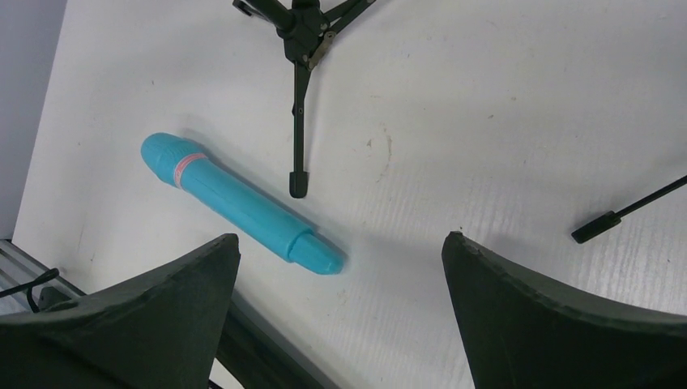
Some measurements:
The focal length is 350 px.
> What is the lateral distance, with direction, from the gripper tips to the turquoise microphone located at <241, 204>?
8.2 cm left.
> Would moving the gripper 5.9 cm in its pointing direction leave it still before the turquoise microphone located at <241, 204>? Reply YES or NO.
YES
